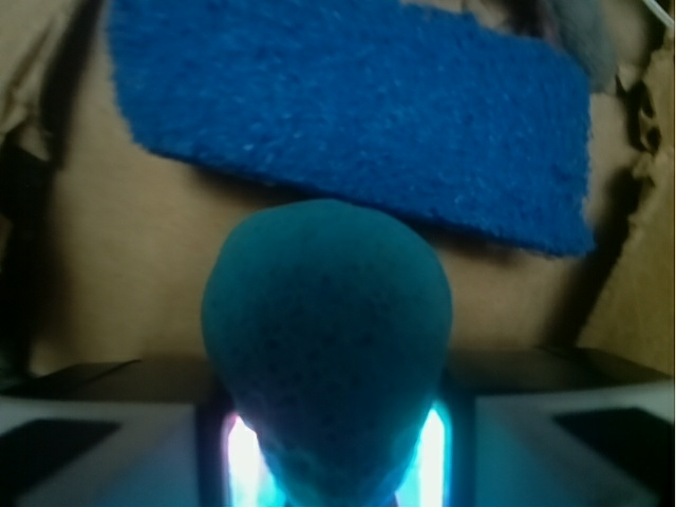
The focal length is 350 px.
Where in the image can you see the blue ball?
[326,349]

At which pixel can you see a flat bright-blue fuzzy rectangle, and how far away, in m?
(349, 115), 0.045 m

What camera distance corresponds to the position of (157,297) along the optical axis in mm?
64

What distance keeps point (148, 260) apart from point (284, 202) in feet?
0.089

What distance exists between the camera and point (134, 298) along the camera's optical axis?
0.209 feet

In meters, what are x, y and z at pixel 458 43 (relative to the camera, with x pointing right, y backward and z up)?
(0.018, -0.045, 0.029)

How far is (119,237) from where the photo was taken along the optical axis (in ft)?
0.203

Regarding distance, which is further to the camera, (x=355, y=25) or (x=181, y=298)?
(x=181, y=298)

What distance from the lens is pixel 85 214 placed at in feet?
0.200

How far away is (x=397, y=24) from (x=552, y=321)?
6.3cm

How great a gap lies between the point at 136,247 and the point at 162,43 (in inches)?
1.39

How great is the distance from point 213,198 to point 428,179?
0.037m

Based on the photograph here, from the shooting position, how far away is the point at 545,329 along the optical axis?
0.070 metres

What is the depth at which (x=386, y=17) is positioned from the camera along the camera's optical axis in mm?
43

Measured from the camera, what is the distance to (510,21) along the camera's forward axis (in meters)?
0.059

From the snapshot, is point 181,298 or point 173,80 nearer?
point 173,80

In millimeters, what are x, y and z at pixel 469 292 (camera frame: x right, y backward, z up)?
(29, -68, -7)

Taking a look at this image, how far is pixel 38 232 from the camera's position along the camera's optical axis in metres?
0.061
